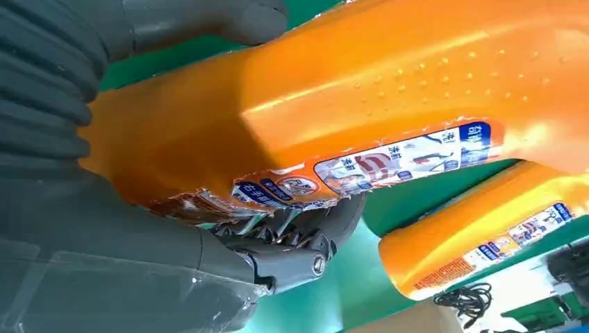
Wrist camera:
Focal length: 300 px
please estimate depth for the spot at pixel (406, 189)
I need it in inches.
Roughly 8.2 inches from the viewpoint.
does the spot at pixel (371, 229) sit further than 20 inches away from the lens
no
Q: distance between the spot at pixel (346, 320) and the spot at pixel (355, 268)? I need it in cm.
I'd say 12.9 centimetres.
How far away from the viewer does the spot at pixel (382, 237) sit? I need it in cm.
Depth: 24.5 centimetres.
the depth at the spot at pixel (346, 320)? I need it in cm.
The depth is 36.4 centimetres.
